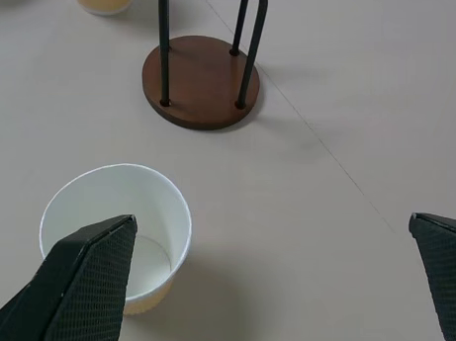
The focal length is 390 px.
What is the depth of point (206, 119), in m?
0.330
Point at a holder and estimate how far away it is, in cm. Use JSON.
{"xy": [201, 82], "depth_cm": 34.9}
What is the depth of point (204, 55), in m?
0.366
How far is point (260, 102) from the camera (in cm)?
35.9
